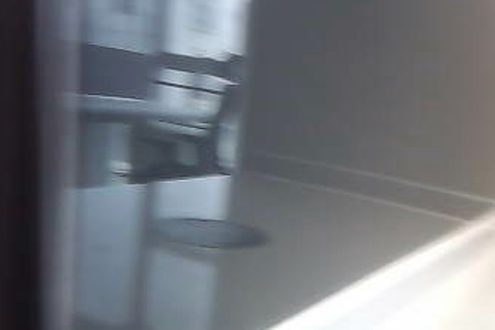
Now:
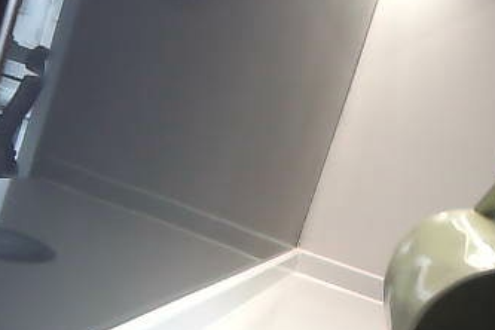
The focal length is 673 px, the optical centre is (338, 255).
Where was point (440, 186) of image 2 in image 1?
out of view
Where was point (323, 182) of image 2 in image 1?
out of view
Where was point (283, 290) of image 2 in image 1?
out of view
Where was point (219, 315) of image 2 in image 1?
[437, 284]
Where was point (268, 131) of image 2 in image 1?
[464, 72]
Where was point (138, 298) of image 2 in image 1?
[349, 268]
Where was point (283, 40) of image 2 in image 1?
out of view
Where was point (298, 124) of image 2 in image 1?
out of view
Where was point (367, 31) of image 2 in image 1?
out of view
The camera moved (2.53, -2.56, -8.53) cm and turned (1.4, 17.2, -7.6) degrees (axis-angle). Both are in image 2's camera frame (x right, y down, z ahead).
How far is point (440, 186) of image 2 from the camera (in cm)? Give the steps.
Same point in image 1: out of view, so can't triangulate
Estimated depth ≈ 133.9 cm
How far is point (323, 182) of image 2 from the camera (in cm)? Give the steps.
Same point in image 1: out of view, so can't triangulate
Estimated depth ≈ 137.1 cm
